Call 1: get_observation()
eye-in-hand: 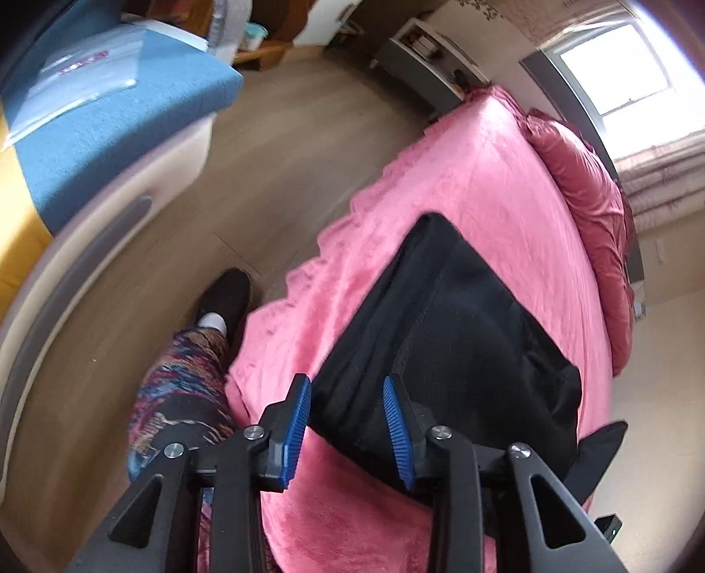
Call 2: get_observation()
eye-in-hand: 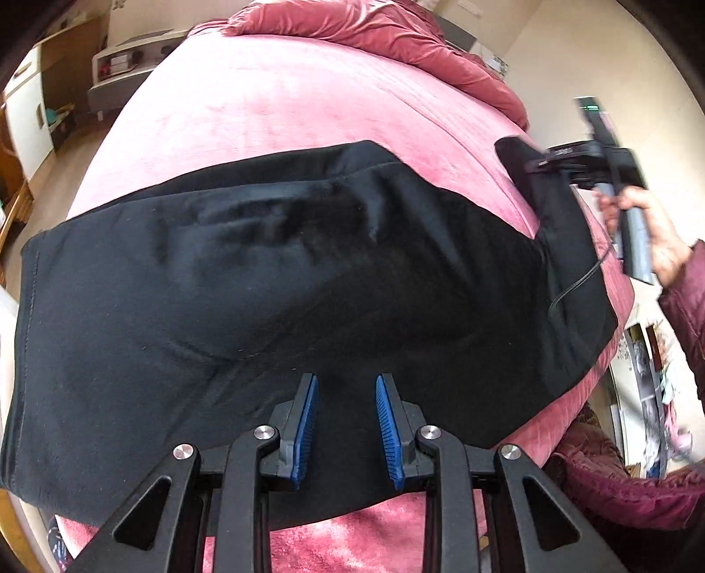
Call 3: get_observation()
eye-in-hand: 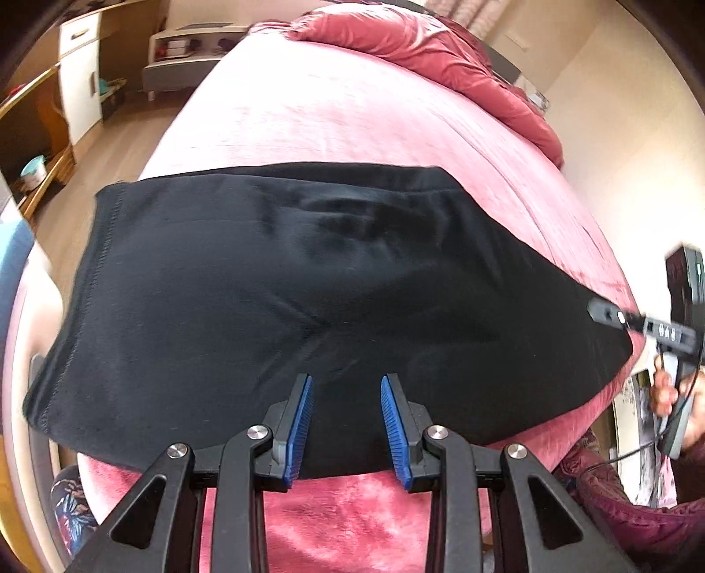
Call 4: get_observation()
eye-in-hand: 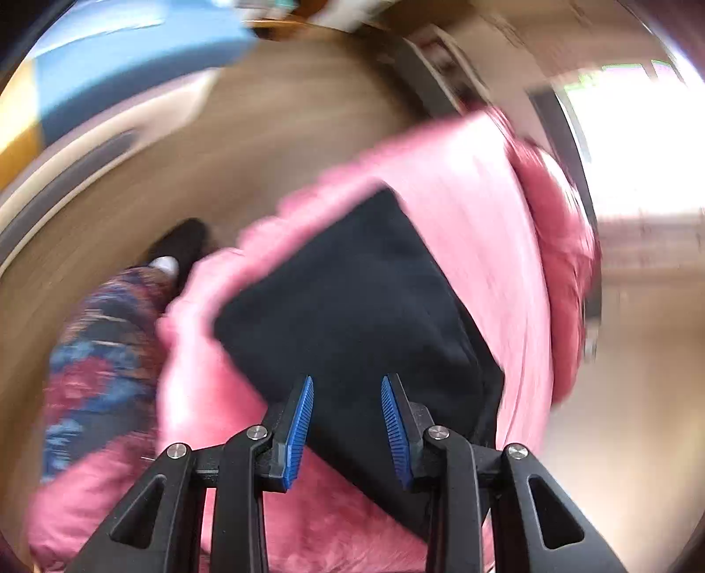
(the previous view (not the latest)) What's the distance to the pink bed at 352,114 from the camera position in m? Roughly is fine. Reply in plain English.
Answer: Close to 0.31m.
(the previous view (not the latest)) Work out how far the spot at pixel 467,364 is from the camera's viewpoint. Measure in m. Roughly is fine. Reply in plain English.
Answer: The spot at pixel 467,364 sits about 0.19m away.
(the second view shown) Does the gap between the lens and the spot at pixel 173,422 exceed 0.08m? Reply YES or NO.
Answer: YES
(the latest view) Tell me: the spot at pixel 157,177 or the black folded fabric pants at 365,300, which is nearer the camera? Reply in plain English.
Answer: Looks like the black folded fabric pants at 365,300.
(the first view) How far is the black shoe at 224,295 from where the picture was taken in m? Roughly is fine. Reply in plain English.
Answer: Estimated at 0.48m.
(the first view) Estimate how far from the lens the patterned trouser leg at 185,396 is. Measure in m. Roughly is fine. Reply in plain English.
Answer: 0.16m from the camera.
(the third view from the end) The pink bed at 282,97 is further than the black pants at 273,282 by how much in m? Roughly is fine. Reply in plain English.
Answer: The pink bed at 282,97 sits 0.12m further back.
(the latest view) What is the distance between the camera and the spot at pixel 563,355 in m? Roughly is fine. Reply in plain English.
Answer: Roughly 1.11m.
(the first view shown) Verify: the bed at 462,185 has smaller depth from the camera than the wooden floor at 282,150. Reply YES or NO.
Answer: YES
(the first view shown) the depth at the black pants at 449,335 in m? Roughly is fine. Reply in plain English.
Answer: It's 0.17m away.
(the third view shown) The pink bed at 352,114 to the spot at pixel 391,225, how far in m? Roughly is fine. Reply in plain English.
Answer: I'd say 0.22m.
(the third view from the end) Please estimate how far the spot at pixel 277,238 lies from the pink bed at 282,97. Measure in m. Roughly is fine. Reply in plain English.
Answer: About 0.26m apart.
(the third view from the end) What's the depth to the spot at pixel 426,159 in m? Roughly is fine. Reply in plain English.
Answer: Roughly 0.30m from the viewpoint.
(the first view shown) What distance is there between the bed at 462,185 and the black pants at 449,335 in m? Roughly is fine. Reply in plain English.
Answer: 0.22m or so.
